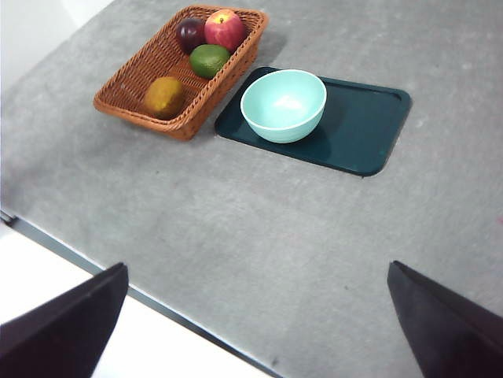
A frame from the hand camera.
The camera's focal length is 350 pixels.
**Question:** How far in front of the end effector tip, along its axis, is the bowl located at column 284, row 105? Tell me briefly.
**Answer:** Around 0.446 m forward.

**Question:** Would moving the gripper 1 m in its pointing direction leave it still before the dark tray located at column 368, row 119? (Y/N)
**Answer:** N.

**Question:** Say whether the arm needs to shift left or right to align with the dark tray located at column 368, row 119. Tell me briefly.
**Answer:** Going by the photo, right.

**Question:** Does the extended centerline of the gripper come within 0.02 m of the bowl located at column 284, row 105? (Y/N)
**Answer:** N.

